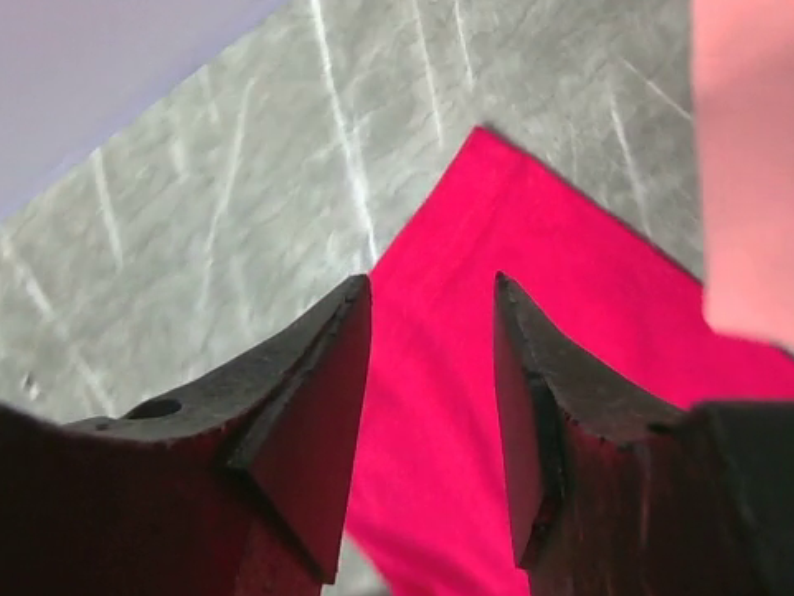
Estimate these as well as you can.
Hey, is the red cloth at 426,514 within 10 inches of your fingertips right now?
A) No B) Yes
B
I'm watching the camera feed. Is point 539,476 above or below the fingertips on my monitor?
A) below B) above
A
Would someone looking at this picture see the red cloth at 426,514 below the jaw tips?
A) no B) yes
B
